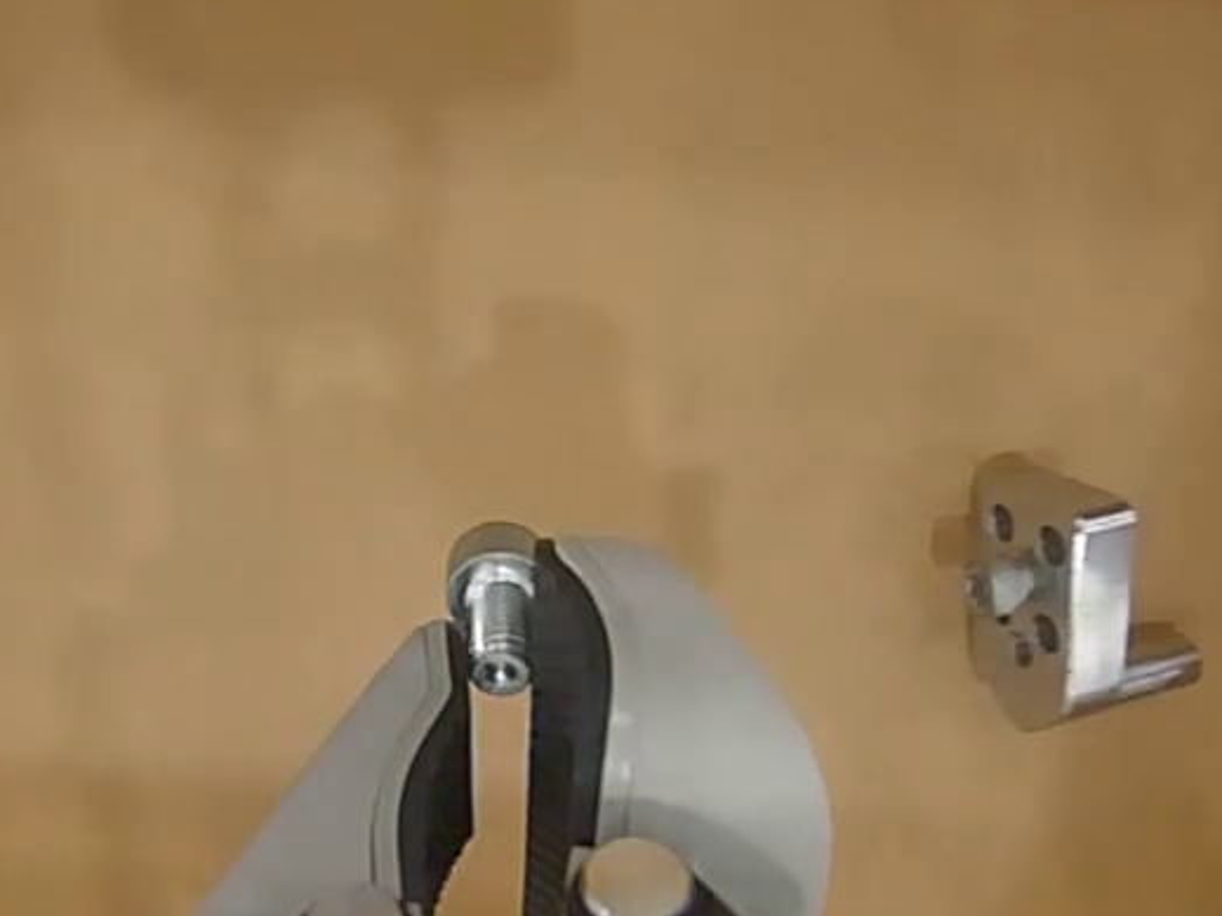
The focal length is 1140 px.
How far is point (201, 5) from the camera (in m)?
0.161
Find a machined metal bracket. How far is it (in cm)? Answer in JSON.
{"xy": [1053, 589], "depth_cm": 17.3}
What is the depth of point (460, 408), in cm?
18.5
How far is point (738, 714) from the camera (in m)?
0.107
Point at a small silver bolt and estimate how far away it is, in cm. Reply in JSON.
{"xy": [497, 599], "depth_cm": 12.7}
